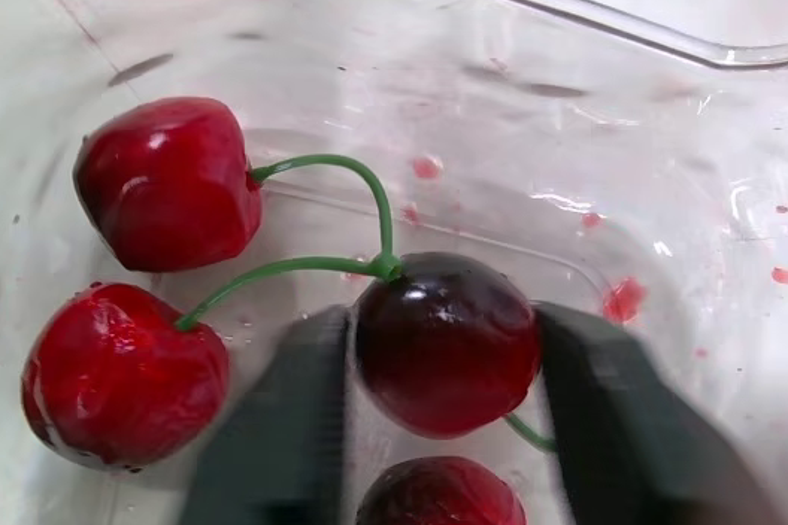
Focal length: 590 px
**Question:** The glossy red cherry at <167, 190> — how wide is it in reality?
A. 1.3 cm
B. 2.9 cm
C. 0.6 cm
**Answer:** B.

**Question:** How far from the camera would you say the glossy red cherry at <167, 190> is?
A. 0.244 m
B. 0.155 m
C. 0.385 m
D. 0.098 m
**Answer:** D.

